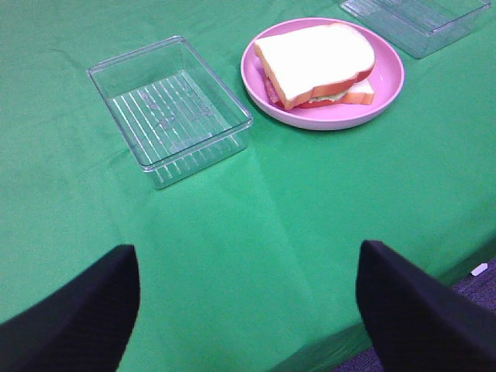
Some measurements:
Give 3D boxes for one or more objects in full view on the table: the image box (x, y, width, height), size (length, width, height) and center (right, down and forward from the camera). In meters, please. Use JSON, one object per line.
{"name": "clear plastic container", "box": [88, 36, 165, 153], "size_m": [0.190, 0.132, 0.050], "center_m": [-0.094, -0.097, 0.467]}

